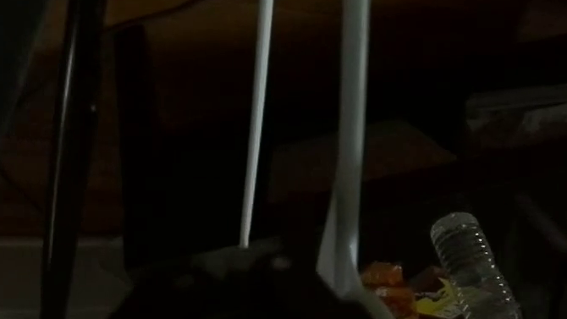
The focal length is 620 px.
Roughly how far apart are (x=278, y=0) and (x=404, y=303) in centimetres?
51.6

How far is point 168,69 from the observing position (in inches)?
42.24

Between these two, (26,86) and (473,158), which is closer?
(473,158)

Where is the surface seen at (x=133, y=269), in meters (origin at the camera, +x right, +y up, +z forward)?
(-0.173, -0.127, 0.721)

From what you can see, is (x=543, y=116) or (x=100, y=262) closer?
(x=543, y=116)

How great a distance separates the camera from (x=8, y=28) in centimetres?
52.3

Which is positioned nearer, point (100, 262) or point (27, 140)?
point (27, 140)

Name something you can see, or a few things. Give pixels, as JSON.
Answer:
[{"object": "white hanger", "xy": [356, 63]}]

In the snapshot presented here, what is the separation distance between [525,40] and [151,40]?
0.712 meters

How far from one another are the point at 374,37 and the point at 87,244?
78.3 cm

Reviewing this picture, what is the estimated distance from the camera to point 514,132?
91.1 cm

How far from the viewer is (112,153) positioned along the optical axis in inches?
47.57

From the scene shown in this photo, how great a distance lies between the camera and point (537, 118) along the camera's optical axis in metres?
0.913

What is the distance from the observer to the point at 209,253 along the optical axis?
732mm

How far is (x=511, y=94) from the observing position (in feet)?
3.206

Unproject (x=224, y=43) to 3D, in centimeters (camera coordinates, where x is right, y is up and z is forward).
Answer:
(-9.9, 19.7, 105.4)

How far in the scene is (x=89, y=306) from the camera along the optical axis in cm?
129.7

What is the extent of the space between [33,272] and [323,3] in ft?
2.700
